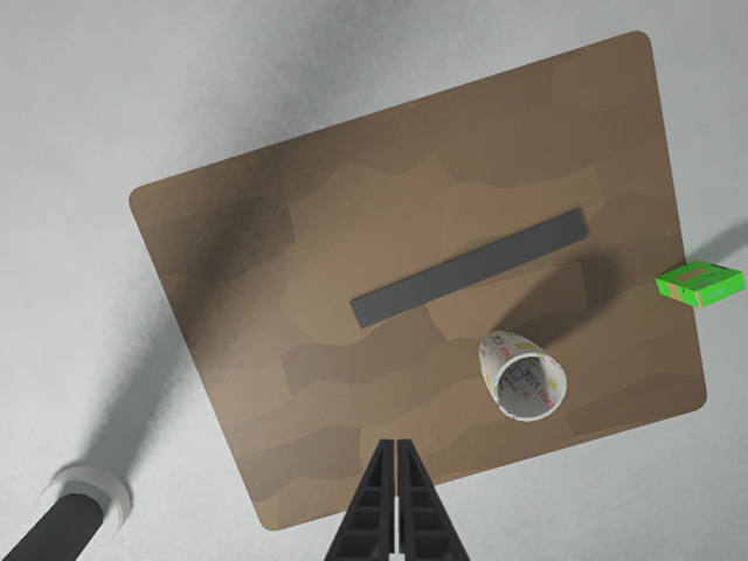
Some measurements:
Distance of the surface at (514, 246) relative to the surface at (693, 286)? 6.4 in
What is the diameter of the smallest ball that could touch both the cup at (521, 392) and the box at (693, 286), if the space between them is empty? 5.6 in
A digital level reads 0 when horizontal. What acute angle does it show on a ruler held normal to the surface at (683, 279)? 0 deg
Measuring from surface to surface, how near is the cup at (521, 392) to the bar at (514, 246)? 2.2 in
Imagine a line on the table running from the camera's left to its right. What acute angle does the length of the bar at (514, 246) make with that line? 22 deg
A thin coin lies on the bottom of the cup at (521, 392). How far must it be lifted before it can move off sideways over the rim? 3.4 in
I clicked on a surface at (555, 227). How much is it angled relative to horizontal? 1 deg
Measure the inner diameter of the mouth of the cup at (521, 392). 2.3 in
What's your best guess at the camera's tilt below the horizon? 78 deg
